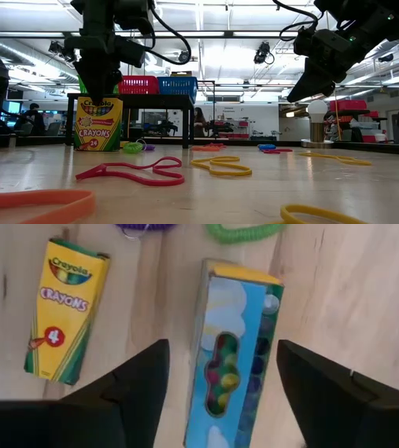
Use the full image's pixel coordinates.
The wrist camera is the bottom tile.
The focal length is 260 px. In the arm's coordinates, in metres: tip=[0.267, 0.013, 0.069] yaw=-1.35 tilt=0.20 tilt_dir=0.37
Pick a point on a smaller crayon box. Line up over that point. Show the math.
Smaller crayon box: pixel (66, 310)
Where the gripper would land: (225, 353)
Gap right in the picture ≈ -0.104 m
Gap up in the picture ≈ 0.010 m
Picture right, in the arm's axes = (cos(yaw), sin(yaw)) = (cos(-1.35), sin(-1.35)) = (0.219, -0.976)
Picture up, in the arm's axes = (-sin(yaw), cos(yaw)) = (0.976, 0.219)
Move = gap right * picture right + gap up * picture up = -0.104 * (0.219, -0.976) + 0.010 * (0.976, 0.219) = (-0.013, 0.104) m
Goal = tip + move = (0.267, 0.013) + (-0.013, 0.104) = (0.254, 0.117) m
Distance to move = sqrt((-0.013)^2 + 0.104^2) = 0.105 m
Lined up before moving (within 0.02 m)? 0.105 >= 0.02, so no
